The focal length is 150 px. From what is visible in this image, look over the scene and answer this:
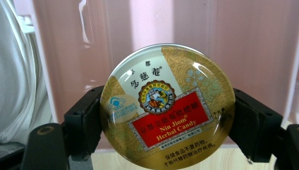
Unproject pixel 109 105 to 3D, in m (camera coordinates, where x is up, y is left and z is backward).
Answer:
(-0.009, 0.018, -0.071)

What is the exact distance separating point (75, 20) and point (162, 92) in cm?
19.2

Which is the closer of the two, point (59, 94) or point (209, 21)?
point (209, 21)

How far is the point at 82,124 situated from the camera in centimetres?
6.3

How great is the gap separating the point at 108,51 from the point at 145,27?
0.199 feet

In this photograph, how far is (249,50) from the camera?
214mm

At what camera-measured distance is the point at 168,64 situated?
0.209 feet

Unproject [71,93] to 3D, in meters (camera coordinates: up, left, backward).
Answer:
(-0.012, 0.117, -0.227)

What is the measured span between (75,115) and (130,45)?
0.16 m

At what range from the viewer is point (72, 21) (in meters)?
0.20

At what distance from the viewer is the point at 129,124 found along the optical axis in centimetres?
7.1

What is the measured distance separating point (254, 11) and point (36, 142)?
0.26 metres

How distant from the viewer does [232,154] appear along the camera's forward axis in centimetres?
26.0

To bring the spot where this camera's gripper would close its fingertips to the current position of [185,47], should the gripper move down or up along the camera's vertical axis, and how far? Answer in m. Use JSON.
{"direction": "up", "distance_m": 0.022}

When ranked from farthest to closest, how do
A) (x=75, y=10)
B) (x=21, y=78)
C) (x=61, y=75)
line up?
(x=21, y=78), (x=61, y=75), (x=75, y=10)

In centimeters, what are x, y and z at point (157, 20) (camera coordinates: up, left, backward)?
(8.5, -1.1, -20.2)

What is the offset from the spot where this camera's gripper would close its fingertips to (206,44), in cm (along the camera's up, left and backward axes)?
(6.2, -7.0, -9.6)

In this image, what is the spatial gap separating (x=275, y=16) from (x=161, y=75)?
231 millimetres

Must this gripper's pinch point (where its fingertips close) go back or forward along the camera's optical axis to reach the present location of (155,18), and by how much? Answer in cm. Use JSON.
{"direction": "forward", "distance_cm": 8.9}

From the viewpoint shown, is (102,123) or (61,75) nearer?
(102,123)

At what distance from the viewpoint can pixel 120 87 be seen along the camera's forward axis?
0.07 metres

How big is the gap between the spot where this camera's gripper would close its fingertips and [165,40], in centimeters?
11.8

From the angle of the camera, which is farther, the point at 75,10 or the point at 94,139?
the point at 75,10

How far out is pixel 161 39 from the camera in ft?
0.68

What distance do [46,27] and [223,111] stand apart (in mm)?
235

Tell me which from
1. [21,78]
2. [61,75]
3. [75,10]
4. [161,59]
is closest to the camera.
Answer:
[161,59]

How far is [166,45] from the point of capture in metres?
0.07
